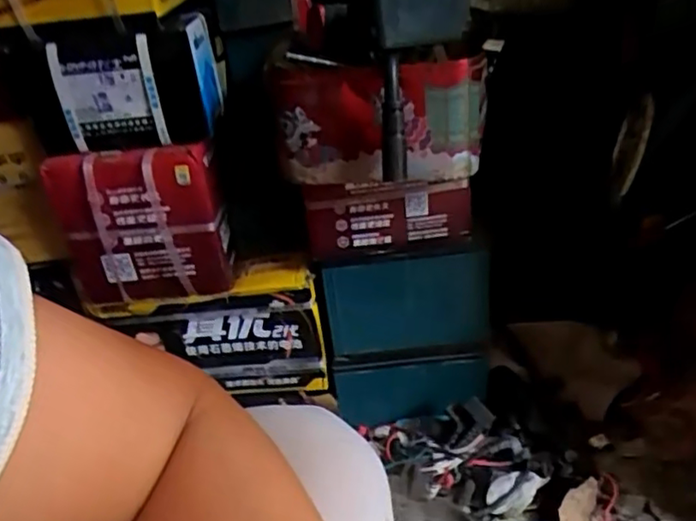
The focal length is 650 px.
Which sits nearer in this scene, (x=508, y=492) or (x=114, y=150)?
(x=114, y=150)

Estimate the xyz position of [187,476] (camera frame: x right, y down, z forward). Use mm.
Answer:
(-65, 87, 260)

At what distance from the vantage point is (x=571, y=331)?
0.970 metres

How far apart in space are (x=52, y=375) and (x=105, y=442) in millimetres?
32

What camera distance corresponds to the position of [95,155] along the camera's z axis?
74.9 cm

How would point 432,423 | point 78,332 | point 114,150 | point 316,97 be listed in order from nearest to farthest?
point 78,332, point 316,97, point 114,150, point 432,423

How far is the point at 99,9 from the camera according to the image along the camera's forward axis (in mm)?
688

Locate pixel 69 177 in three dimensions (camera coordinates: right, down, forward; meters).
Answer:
(-0.326, -0.097, 0.763)

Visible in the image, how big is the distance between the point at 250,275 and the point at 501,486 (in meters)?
0.433

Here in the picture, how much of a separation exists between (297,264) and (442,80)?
1.043ft

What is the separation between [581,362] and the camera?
0.971 meters

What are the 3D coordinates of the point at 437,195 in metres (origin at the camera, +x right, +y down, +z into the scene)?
(0.108, -0.078, 0.776)

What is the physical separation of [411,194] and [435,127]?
0.341 feet

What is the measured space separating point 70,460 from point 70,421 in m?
0.014

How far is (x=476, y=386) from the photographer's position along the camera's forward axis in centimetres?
90.6

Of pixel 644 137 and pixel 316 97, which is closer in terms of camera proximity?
pixel 316 97

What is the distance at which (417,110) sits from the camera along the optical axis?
0.663 m

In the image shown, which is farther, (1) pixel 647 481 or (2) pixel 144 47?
(1) pixel 647 481

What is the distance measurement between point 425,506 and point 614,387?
1.021 feet

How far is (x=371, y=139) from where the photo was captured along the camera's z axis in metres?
0.674

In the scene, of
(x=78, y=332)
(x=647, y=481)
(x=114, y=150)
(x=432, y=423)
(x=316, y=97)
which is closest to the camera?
(x=78, y=332)

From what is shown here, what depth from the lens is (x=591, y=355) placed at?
3.165 feet

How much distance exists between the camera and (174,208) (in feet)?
2.530
